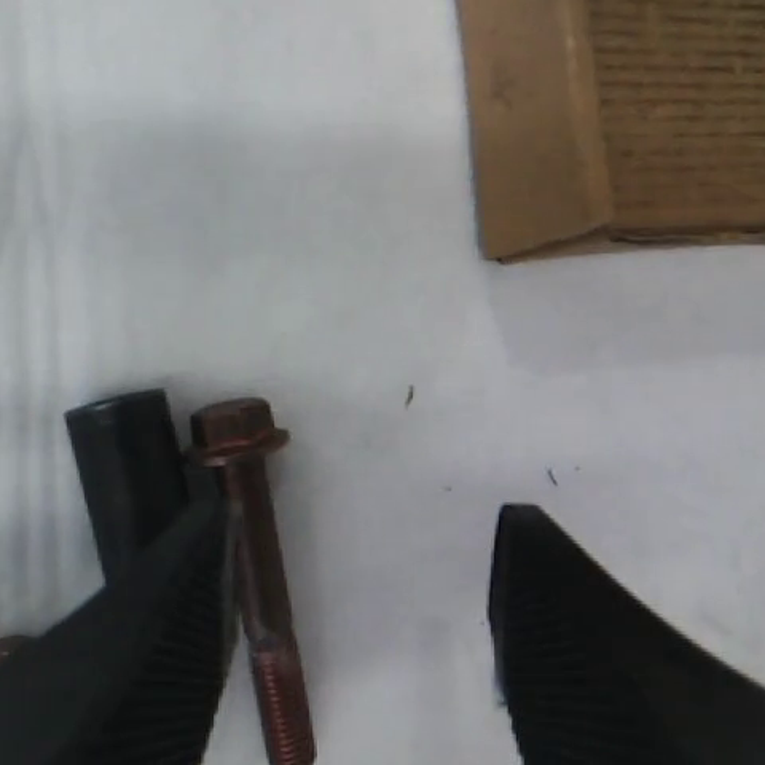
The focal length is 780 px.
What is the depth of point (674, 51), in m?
0.198
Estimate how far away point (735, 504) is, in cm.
20.4
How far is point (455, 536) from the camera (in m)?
0.176
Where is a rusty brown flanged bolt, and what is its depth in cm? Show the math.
Position in the image: (235, 431)
Edge pixels: (234, 401), (263, 731)
Size in pixels = √((263 - 234)² + (731 - 401)²) = 331 px
True size ≈ 6.7 cm
Distance = focal length × true size / size in pixels = 780 × 6.7 / 331 = 15.8 cm
